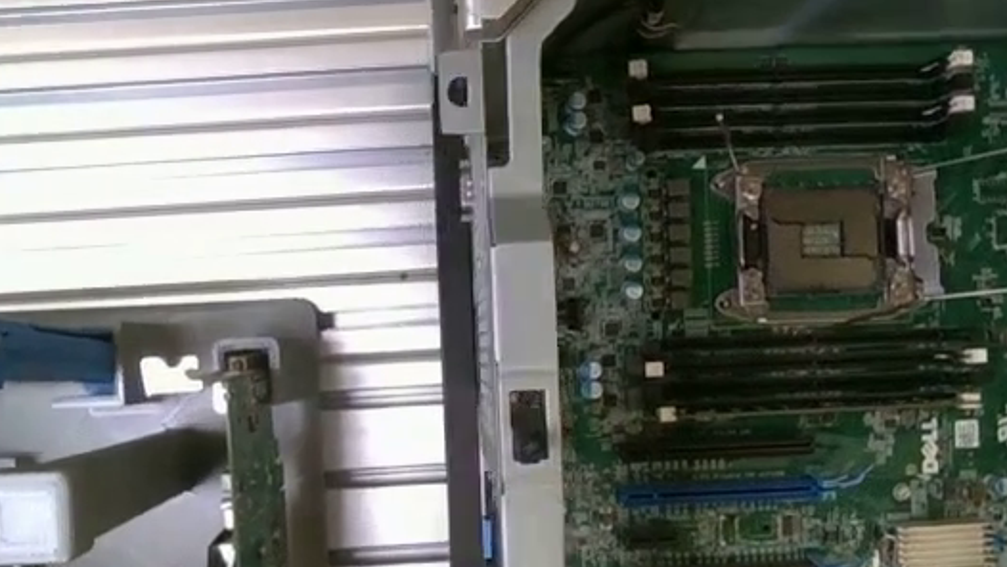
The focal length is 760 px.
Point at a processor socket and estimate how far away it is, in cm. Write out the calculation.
Pixel: (826, 228)
Edges: (737, 242), (913, 238)
Size in pixels = sqrt((913 - 737)**2 + (242 - 238)**2) = 176 px
True size ~ 8.0 cm
Depth = focal length * true size / size in pixels = 760 * 8.0 / 176 = 34.5 cm
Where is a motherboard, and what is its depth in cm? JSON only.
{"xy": [808, 274], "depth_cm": 34.9}
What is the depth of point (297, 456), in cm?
37.2
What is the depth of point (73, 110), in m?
0.373
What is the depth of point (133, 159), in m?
0.373
